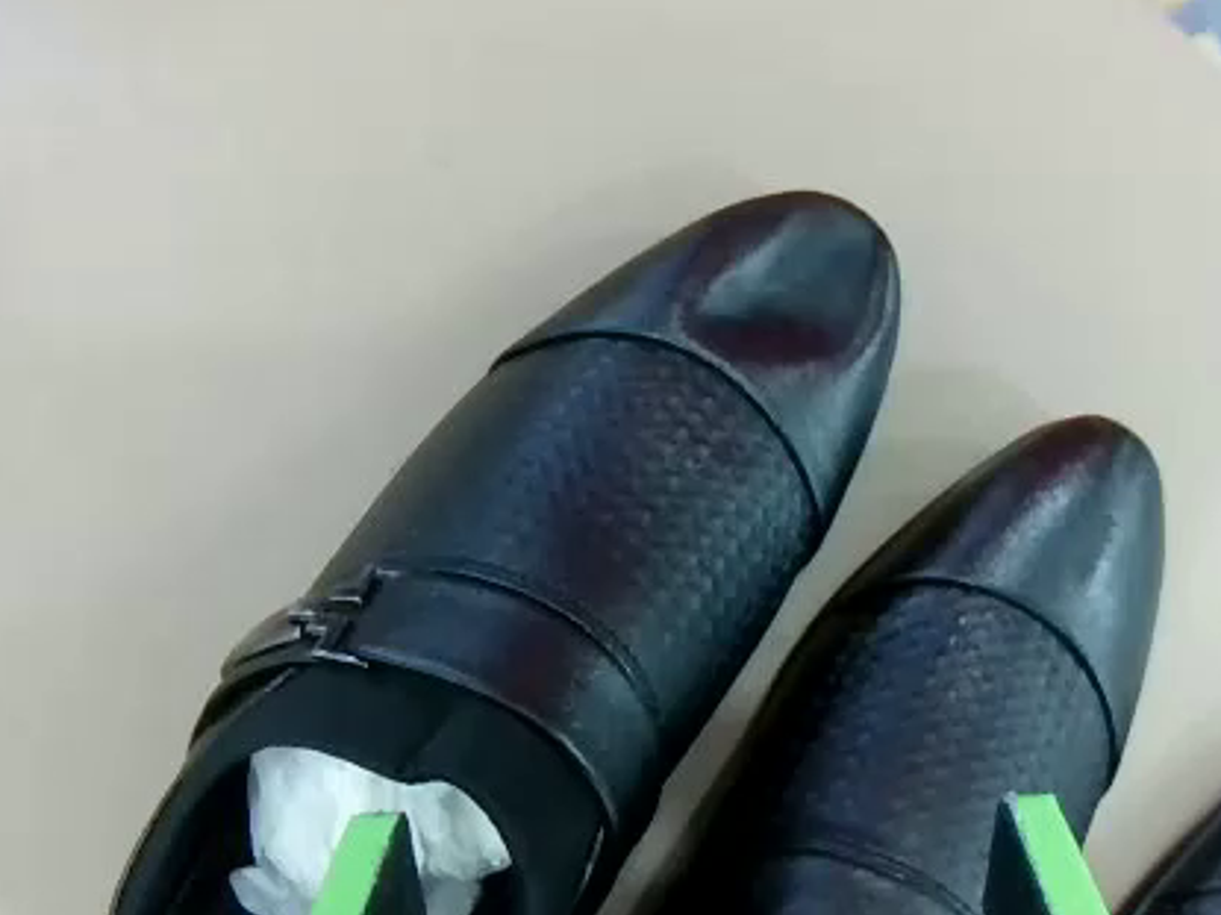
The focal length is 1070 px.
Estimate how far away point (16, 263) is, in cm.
24.9
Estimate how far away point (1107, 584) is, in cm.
23.8
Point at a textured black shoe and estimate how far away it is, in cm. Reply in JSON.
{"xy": [542, 607], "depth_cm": 18.7}
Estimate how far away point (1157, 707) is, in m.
0.28
